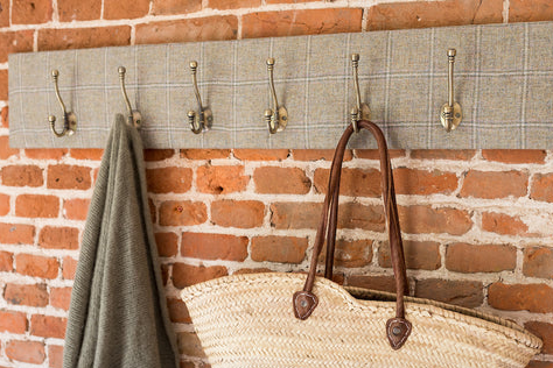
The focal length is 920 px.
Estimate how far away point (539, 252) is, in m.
1.623
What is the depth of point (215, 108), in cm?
177.3
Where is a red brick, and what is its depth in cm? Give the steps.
Pixel: (301, 22)
Edge pixels: (242, 26), (361, 19)
Apparent size = √((361 − 242)² + (26 − 19)²) = 119 px
Real size ≈ 22.6 cm
Distance = focal length × real size / apparent size = 920 × 22.6 / 119 = 174.7 cm
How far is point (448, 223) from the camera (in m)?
1.670
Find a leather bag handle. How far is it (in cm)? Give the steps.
Pixel: (330, 225)
Edge pixels: (358, 122), (396, 348)
Apparent size = √((396 − 358)² + (348 − 122)²) = 229 px
Real size ≈ 39.4 cm
Distance = focal length × real size / apparent size = 920 × 39.4 / 229 = 158.3 cm
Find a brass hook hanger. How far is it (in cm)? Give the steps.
Pixel: (450, 105)
Edge pixels: (449, 131), (450, 49)
Apparent size = √((450 − 449)² + (131 − 49)²) = 82 px
Real size ≈ 14.3 cm
Distance = focal length × real size / apparent size = 920 × 14.3 / 82 = 160.4 cm
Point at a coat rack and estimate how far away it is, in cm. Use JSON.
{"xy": [303, 92], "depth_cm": 170.8}
